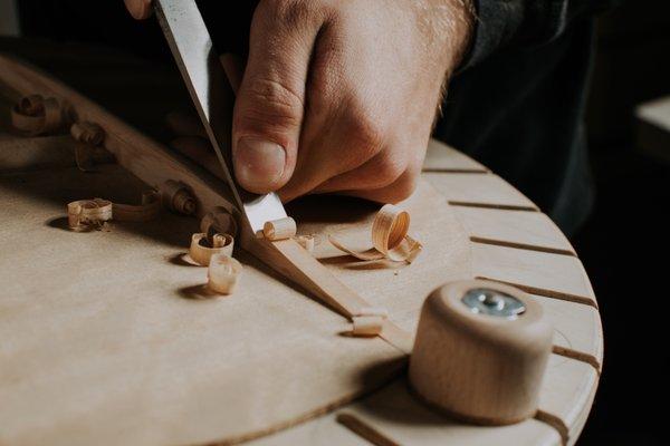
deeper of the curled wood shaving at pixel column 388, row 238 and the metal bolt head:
curled wood shaving
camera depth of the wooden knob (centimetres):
37.2
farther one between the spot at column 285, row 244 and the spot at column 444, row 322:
spot at column 285, row 244
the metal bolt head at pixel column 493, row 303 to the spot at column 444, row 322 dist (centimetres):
1.9
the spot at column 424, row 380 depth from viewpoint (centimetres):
38.8
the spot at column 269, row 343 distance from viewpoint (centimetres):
40.7
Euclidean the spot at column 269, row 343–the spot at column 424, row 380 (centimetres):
5.5
